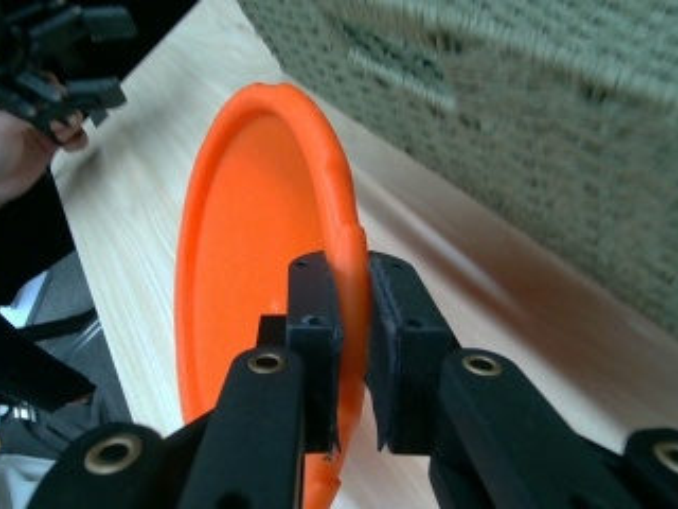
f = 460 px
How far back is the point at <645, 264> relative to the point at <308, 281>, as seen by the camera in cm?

roughly 7.8 centimeters

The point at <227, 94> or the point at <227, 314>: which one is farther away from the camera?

the point at <227, 94>

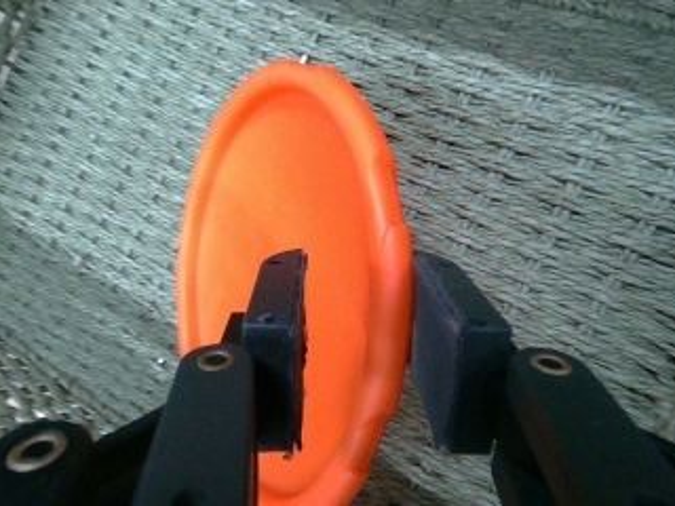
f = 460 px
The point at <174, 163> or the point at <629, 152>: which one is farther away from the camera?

the point at <174, 163>

